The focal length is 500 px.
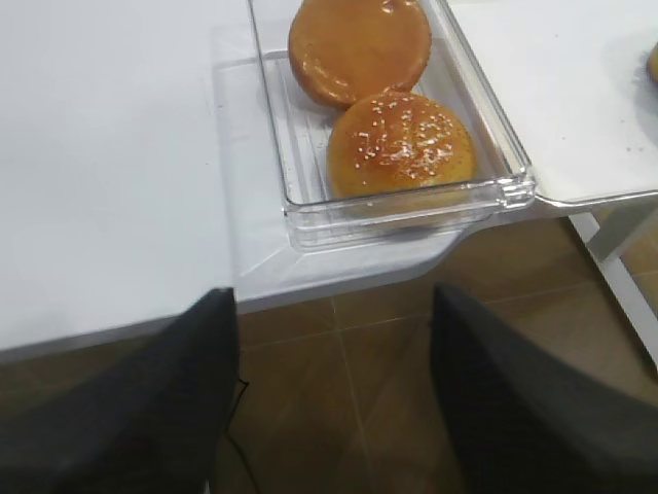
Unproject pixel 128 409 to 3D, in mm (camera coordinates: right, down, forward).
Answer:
(-27, 24, 67)

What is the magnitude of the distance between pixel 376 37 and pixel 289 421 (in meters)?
0.897

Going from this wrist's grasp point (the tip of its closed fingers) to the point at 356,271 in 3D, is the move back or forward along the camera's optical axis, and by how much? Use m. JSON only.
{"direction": "forward", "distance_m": 0.165}

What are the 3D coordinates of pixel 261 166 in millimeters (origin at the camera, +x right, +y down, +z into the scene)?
(-45, -37, 327)

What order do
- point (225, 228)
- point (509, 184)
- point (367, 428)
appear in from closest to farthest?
point (509, 184), point (225, 228), point (367, 428)

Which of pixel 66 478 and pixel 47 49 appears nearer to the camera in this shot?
pixel 66 478

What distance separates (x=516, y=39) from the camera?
40.0cm

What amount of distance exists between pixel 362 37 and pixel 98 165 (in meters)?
0.190

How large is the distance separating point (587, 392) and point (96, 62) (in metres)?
0.399

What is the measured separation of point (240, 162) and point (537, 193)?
18.4 cm

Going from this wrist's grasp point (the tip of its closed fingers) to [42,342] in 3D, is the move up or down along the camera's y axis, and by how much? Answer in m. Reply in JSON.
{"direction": "down", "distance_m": 0.034}

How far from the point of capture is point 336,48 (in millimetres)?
329

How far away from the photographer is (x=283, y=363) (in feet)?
3.659

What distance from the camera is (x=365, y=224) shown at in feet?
0.847

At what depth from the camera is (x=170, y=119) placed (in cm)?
34.8

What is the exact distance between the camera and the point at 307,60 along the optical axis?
32.8cm

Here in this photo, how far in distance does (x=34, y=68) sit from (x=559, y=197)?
1.245 feet

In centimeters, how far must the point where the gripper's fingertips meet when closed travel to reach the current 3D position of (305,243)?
16.2

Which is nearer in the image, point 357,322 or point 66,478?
point 66,478

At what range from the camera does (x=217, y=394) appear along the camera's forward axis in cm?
10.2

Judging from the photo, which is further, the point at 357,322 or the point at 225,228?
the point at 357,322

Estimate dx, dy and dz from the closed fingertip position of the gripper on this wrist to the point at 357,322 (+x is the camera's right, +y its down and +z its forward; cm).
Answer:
(6.1, 20.3, 104.6)

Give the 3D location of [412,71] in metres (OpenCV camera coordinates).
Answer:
(0.055, -0.101, 0.337)

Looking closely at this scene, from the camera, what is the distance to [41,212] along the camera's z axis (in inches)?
12.05

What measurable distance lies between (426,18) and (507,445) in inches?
12.71

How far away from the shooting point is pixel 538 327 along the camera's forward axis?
3.836 feet

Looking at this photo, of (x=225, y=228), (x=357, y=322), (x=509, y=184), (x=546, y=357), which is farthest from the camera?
(x=357, y=322)
